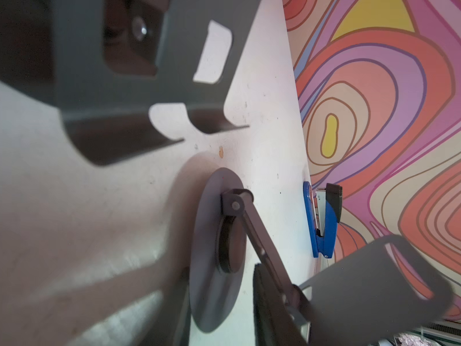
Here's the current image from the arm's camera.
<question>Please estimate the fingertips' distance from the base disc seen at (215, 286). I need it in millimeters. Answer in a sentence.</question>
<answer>Measured from the fingertips, the base disc seen at (215, 286) is 16mm away.</answer>
